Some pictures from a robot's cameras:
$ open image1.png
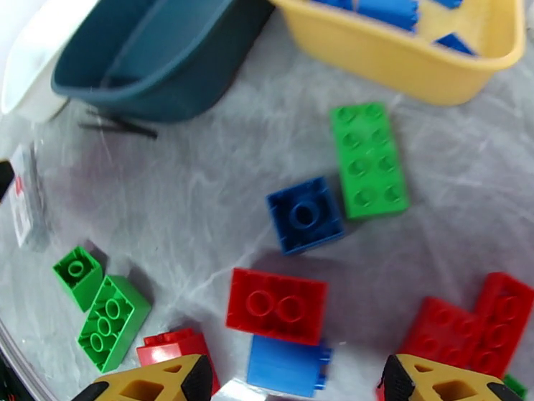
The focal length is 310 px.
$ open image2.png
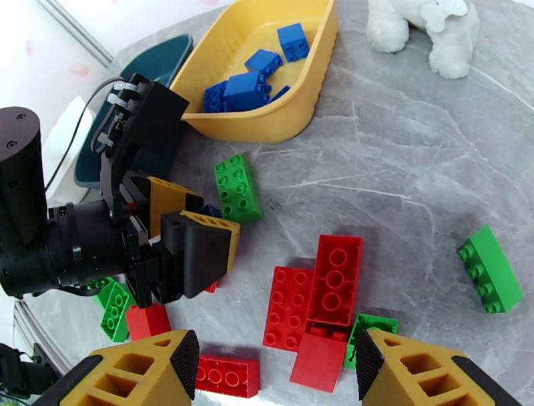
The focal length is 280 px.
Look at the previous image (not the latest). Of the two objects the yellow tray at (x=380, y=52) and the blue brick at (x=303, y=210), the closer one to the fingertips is the blue brick.
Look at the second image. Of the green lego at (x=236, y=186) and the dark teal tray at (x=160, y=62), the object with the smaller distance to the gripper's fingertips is the green lego.
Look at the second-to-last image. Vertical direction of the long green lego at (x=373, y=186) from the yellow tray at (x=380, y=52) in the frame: down
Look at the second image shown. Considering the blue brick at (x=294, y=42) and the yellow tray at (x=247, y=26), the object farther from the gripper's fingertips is the yellow tray.
